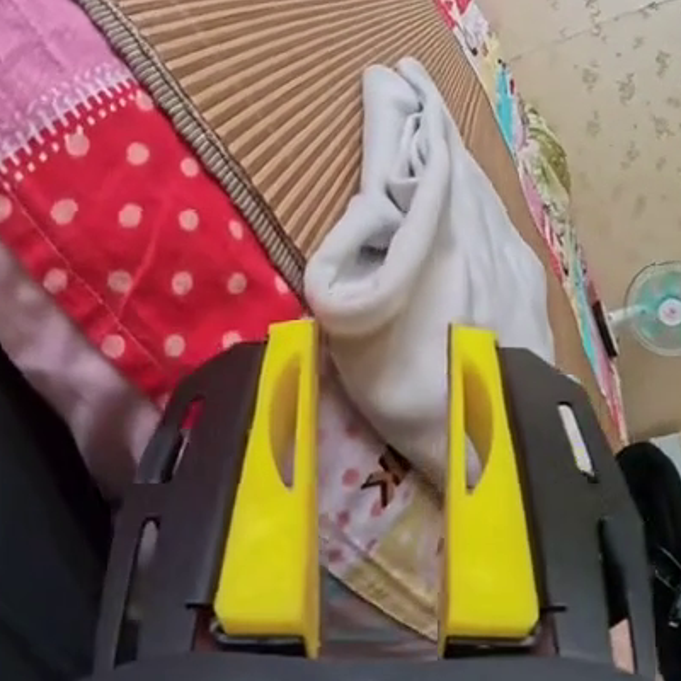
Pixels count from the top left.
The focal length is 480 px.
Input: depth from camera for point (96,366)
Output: roughly 186 mm
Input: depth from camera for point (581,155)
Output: roughly 1872 mm
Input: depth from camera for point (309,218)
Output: roughly 264 mm
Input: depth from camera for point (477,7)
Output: roughly 1600 mm
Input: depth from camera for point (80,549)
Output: roughly 188 mm
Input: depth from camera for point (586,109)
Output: roughly 1734 mm
